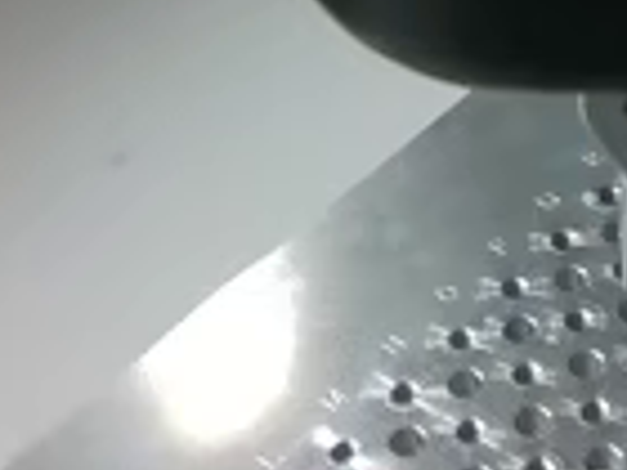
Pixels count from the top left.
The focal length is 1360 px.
which one closer to camera, the spot at (150, 47) or the spot at (82, 275)?

The spot at (82, 275).

What's the 3D distance the spot at (512, 418) to the spot at (82, 275)? Roughly is fine.

Approximately 1.1 m.

How far does the spot at (64, 302) lie from the point of view of this shot? Roughly is fine.

Approximately 1.4 m.

depth of the spot at (33, 279)
Roughly is fine.

Approximately 1.4 m.

Could you estimate how far the spot at (284, 87) is from the camera? Roughly is fine.

Approximately 1.6 m.

For this image, determine the depth of the spot at (512, 418). Roughly is fine.

Approximately 0.3 m.

